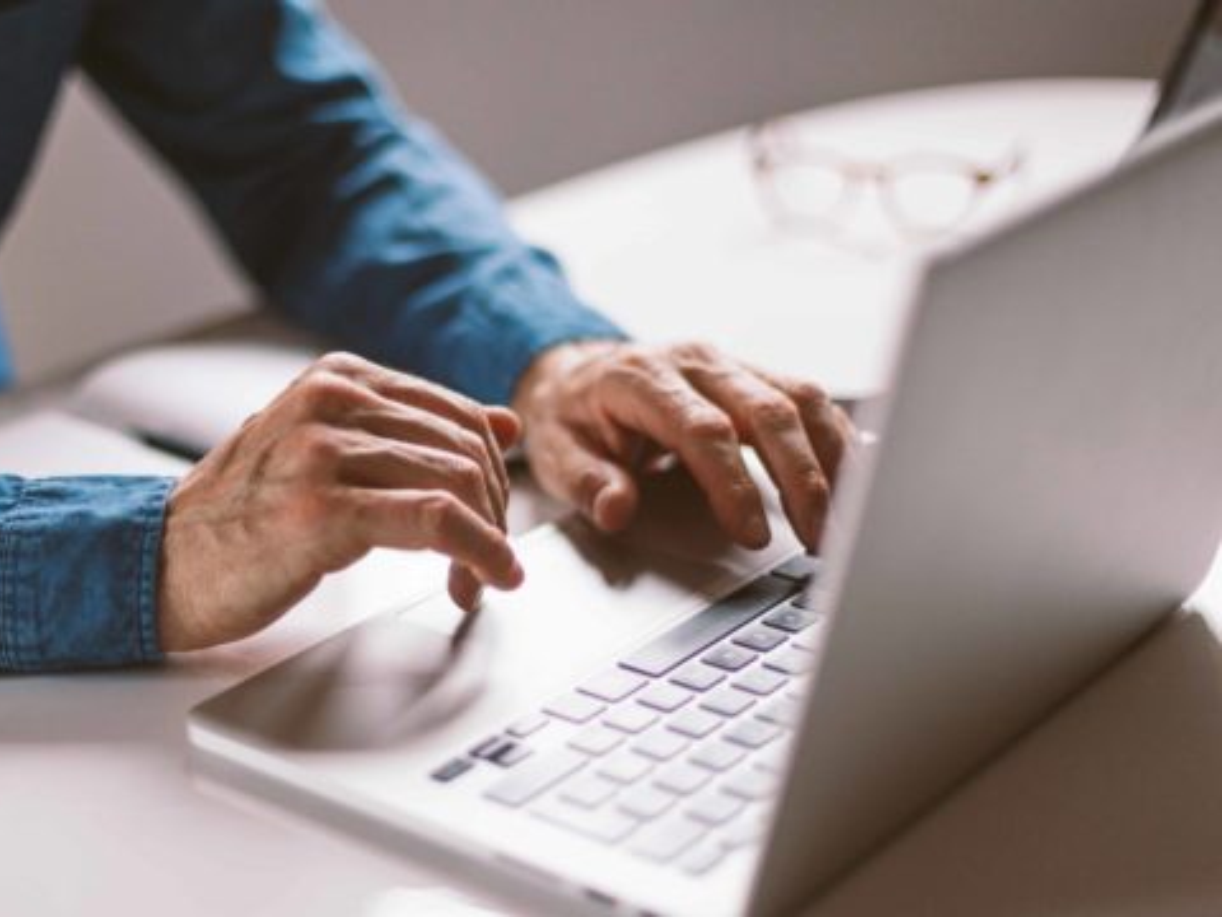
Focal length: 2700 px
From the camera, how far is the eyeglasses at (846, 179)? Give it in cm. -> The depth is 153.9 cm.
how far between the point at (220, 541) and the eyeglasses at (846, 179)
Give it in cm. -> They're about 65.3 cm apart.
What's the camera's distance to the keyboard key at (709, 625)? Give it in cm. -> About 99.7 cm.
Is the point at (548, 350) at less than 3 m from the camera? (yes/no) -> Yes
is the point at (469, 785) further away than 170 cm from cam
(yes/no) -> No
